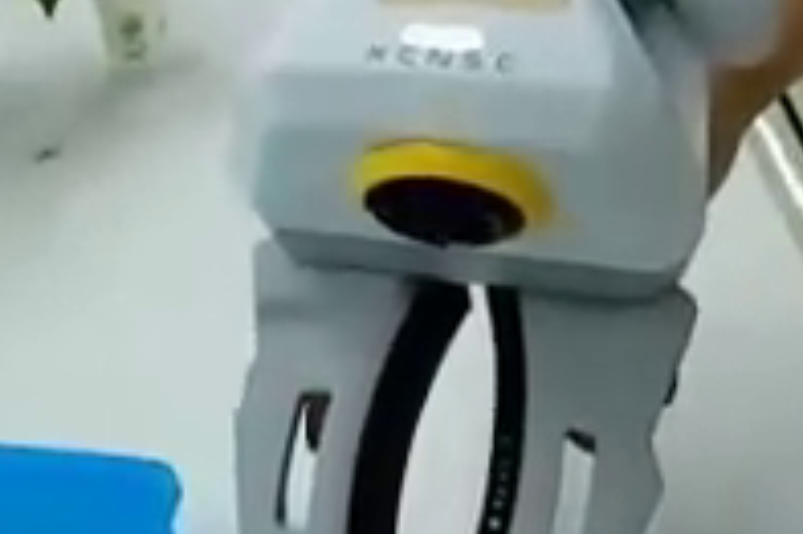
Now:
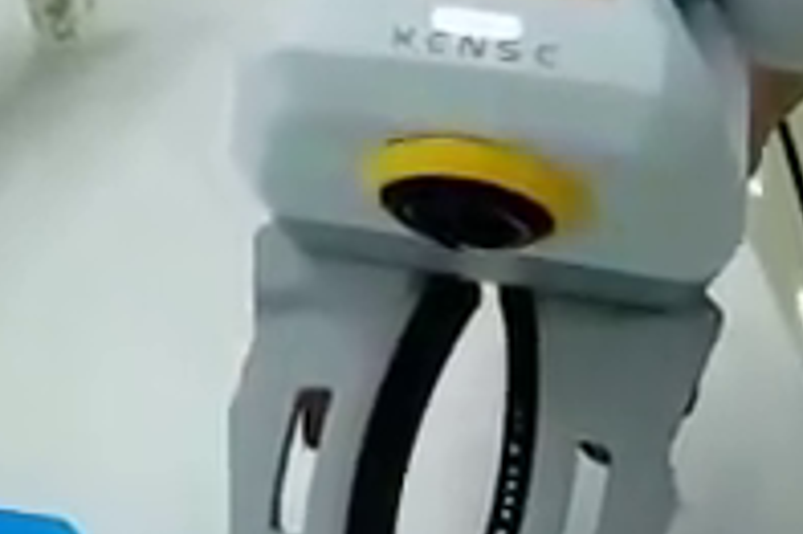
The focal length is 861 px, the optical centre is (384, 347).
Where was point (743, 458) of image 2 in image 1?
[777, 435]
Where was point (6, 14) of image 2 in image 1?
[81, 33]
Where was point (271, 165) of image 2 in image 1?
moved
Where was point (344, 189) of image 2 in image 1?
moved
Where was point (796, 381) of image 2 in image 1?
out of view
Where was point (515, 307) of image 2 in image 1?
moved
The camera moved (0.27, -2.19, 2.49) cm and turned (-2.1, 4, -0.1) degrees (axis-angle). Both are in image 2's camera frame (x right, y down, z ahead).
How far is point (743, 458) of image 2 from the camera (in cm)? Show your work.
In image 1: (777, 435)
Lens distortion: too large to triangulate
Estimated depth ≈ 29.6 cm
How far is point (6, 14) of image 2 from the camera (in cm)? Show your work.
In image 1: (81, 33)
Lens distortion: too large to triangulate
Estimated depth ≈ 79.0 cm
